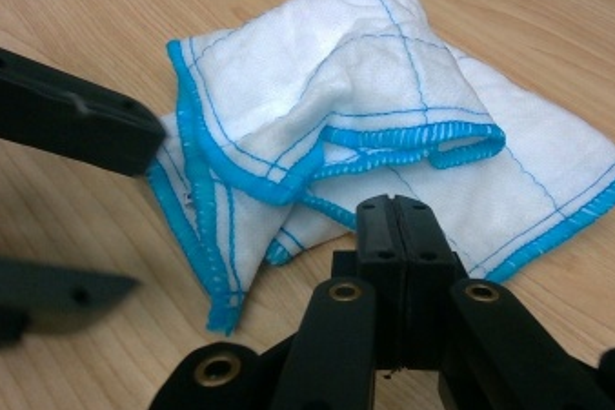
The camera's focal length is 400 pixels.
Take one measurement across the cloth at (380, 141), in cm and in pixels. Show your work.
True span ~ 16.6 cm
Opposite edges: (152, 184), (560, 108)
Span in pixels = sqrt((560 - 152)**2 + (184 - 108)**2) = 415 px
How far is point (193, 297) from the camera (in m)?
0.133
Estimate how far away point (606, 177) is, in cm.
14.9
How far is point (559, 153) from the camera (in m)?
0.155
